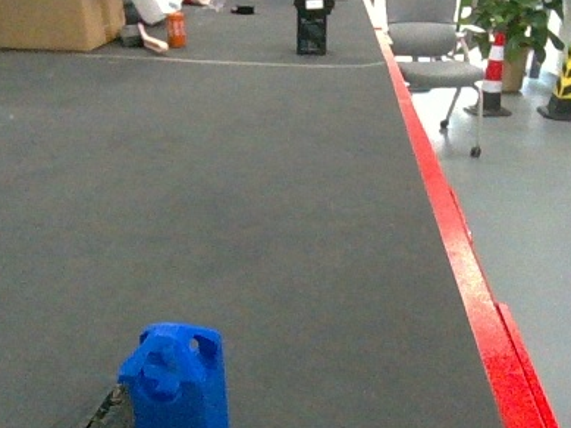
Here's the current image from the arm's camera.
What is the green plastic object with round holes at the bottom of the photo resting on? It's blue, and it's on a dark grey surface.
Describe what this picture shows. A wide dark grey surface with a red edge holds a holed plastic object up close and some clutter at the far end, with a chair, a potted plant and striped posts on the floor beyond.
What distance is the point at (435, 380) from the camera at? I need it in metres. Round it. 0.41
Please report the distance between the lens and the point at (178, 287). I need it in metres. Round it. 0.54
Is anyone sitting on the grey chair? No, it's empty.
